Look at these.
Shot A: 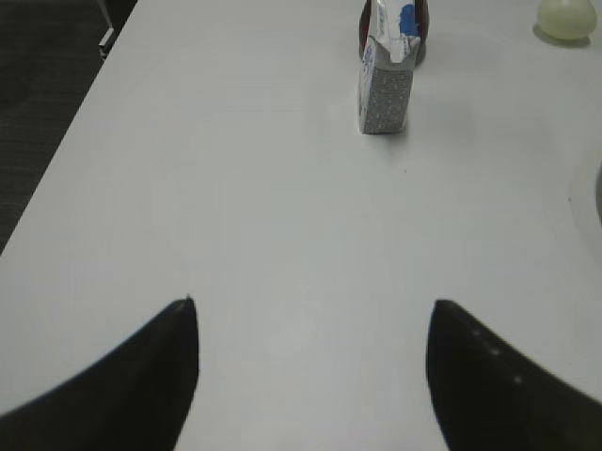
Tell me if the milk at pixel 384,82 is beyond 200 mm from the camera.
yes
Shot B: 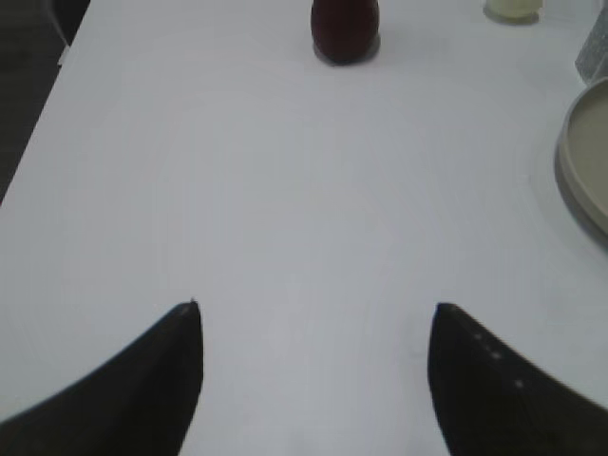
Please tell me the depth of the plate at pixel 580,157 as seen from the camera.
About 401 mm from the camera.
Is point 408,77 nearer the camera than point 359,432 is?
no
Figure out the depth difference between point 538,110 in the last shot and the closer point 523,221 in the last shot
Close to 77 mm.
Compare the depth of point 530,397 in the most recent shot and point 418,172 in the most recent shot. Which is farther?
point 418,172 in the most recent shot
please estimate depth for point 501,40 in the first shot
Its depth is about 502 mm.
